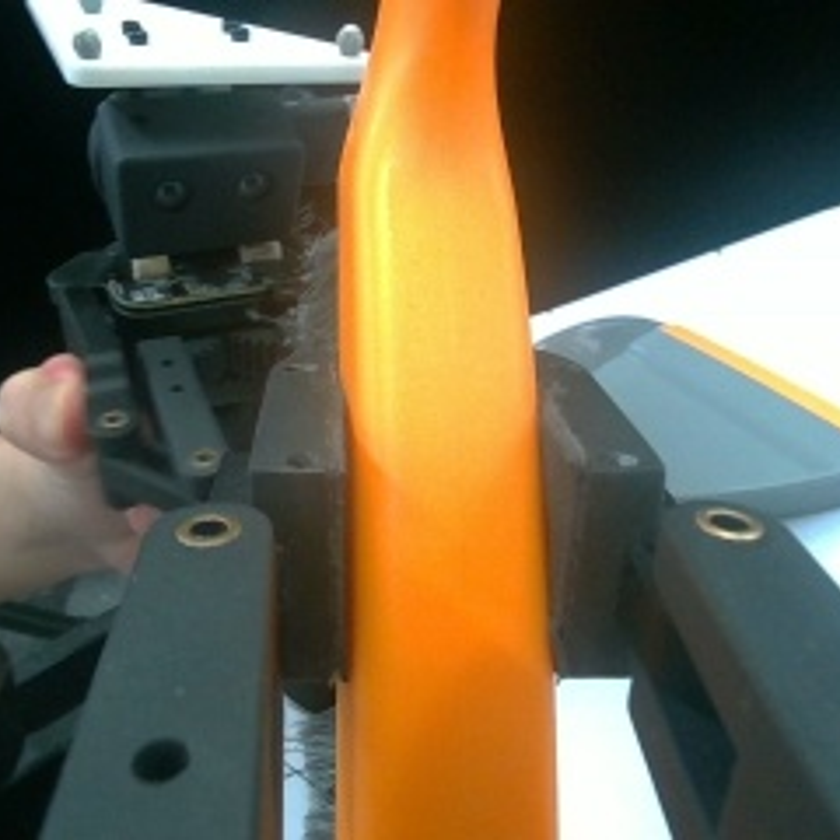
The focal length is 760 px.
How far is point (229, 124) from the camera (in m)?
0.183
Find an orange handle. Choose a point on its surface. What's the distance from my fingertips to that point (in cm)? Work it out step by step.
Where the fingertips would meet: pixel (426, 464), depth ≈ 11.2 cm
Orange handle: pixel (446, 691), depth ≈ 8.0 cm
Forward = object depth - fingertip depth = 8.0 - 11.2 = -3.2 cm
Right of the fingertips ≈ 0.0 cm
Down from the fingertips ≈ 2.2 cm
Total distance = sqrt(forward^2 + right^2 + down^2) = sqrt((-3.2)^2 + 0.0^2 + 2.2^2) = 3.9 cm
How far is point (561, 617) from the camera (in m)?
0.082
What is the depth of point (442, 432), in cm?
8.3
